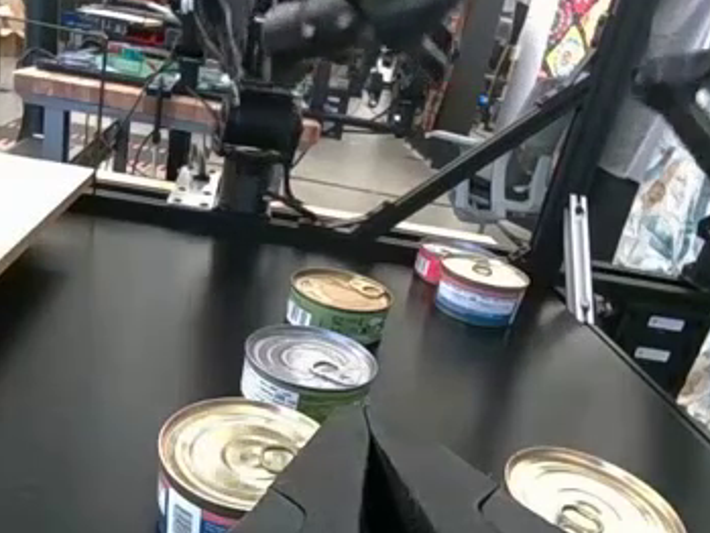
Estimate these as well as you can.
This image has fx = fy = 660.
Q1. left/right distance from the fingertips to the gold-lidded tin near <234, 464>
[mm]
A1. Left by 43 mm

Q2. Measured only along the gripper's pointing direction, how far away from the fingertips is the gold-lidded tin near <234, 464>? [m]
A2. 0.149 m

